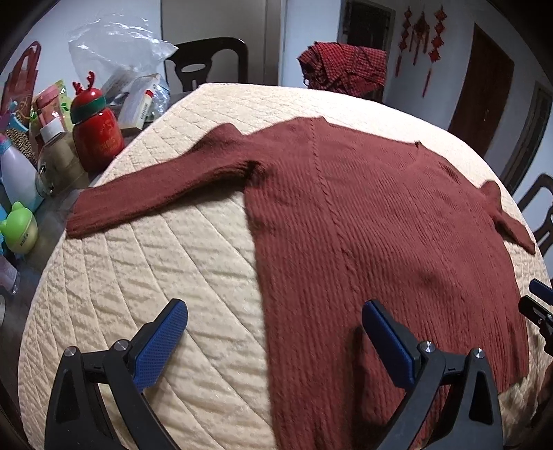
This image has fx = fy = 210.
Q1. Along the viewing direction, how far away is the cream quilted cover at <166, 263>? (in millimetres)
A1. around 140 millimetres

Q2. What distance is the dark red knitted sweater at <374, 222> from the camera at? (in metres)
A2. around 0.167 metres

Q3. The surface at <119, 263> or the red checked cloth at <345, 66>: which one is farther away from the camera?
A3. the red checked cloth at <345, 66>

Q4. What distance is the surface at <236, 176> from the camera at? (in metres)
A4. around 0.180 metres

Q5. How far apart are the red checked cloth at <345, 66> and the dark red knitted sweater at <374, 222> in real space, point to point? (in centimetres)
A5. around 102.1 centimetres

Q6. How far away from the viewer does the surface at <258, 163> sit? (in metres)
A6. around 0.183 metres

